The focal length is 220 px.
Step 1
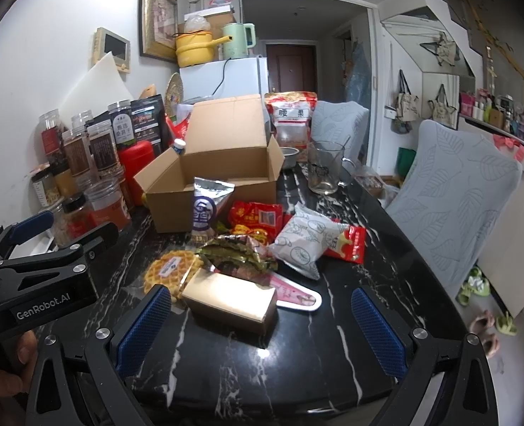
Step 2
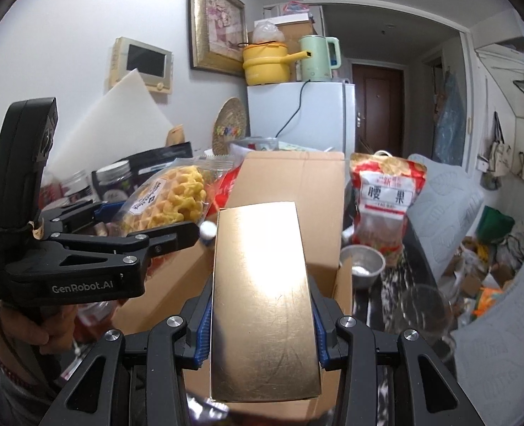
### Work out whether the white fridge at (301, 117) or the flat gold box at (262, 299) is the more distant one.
I think the white fridge.

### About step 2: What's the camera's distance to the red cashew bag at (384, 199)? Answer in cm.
Roughly 38 cm.

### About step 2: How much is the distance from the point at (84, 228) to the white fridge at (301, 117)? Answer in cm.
roughly 94 cm

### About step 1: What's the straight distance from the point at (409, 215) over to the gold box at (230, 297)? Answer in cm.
My estimate is 67 cm.

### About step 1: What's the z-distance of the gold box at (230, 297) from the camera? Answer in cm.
21 cm or so.

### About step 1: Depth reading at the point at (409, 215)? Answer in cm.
About 62 cm.

